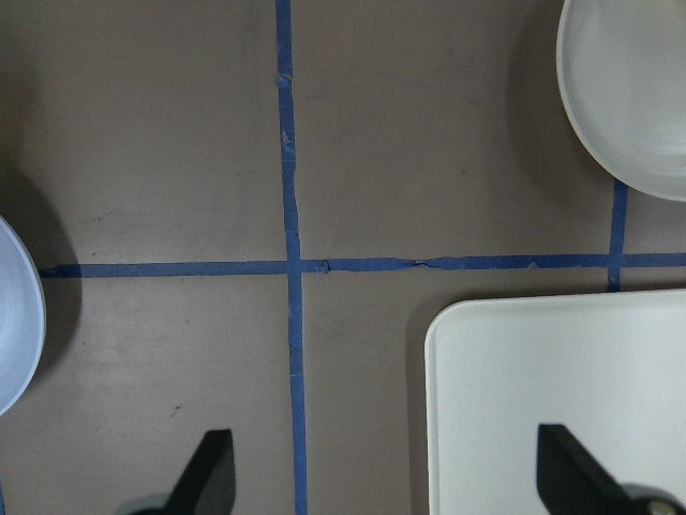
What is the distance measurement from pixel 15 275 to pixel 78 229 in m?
0.058

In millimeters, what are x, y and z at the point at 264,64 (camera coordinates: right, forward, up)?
(-59, 340, 130)

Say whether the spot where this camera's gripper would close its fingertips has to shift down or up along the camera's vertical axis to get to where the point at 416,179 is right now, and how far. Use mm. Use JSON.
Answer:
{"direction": "up", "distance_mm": 113}

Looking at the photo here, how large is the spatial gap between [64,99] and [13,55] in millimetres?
44

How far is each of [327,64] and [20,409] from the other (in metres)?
0.351

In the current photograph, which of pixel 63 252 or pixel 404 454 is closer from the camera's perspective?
pixel 63 252

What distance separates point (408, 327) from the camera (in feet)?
1.225

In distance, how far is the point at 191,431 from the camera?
15.25 inches

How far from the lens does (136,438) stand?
0.388m

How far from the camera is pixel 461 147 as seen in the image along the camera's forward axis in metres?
0.351

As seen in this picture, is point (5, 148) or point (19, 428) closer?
point (5, 148)

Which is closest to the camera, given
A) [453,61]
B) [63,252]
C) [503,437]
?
[453,61]

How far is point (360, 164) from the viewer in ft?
1.156

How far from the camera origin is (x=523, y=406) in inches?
15.04

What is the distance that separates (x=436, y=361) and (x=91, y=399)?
0.268 m

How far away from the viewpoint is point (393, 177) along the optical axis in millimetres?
354

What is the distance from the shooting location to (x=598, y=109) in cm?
34.2

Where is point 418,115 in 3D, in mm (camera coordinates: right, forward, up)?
(48, 347, 97)

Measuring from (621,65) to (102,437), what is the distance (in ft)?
1.544

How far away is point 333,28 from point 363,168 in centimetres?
9.6

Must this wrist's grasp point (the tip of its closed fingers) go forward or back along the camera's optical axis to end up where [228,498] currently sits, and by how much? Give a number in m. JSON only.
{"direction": "back", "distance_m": 0.021}

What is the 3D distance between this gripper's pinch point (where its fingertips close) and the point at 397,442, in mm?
248

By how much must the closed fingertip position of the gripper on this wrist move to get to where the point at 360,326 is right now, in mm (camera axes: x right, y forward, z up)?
(-2, 213, 5)

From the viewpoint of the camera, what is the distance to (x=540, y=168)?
354mm

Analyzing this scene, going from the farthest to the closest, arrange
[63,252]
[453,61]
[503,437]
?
[503,437] → [63,252] → [453,61]

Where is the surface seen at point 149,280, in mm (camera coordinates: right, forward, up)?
(-148, 367, -20)
